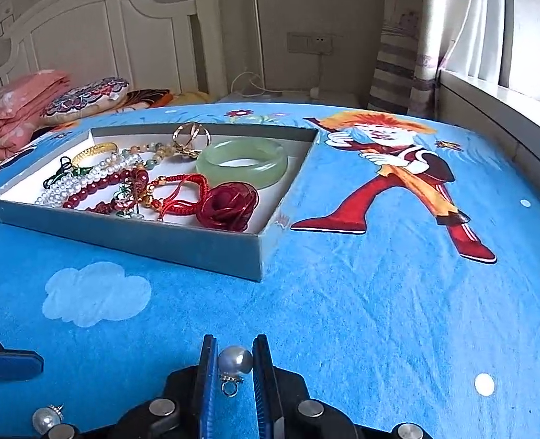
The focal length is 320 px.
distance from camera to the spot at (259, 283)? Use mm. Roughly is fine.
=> About 176 mm
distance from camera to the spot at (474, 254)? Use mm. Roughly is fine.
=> About 193 mm
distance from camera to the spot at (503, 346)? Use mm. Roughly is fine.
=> About 132 mm
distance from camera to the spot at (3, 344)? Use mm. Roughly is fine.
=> About 134 mm
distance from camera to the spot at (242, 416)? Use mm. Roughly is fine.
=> About 113 mm
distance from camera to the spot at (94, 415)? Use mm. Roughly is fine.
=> About 108 mm
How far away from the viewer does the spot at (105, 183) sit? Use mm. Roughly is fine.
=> About 277 mm
